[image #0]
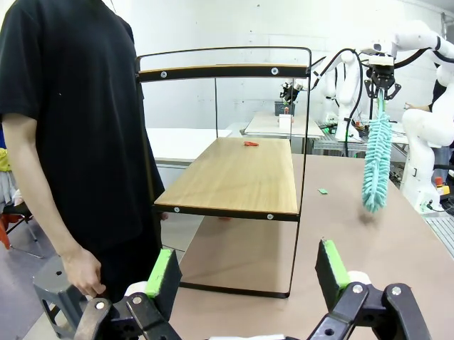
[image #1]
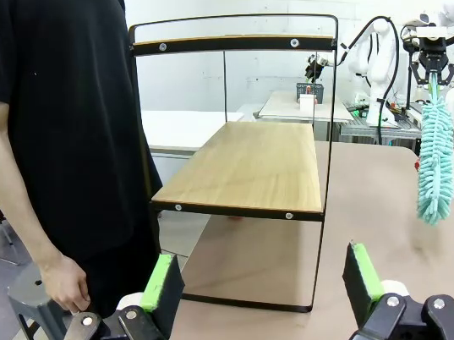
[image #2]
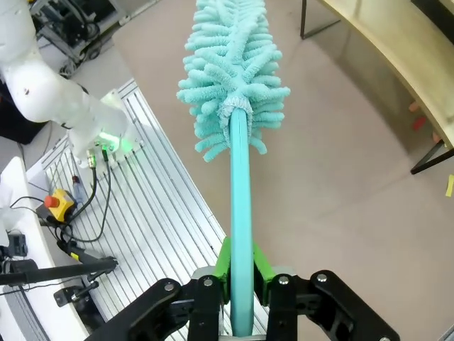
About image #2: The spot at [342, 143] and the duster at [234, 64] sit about 16.0 inches from each other.
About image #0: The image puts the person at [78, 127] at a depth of 16.6 inches.
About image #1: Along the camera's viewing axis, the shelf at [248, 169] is 17.0 inches out.
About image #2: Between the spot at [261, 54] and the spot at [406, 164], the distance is 18.3 inches.
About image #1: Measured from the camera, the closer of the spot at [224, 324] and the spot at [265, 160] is the spot at [224, 324].
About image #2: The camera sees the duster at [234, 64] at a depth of 5.7 inches.
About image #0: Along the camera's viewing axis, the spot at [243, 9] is 119.1 inches out.
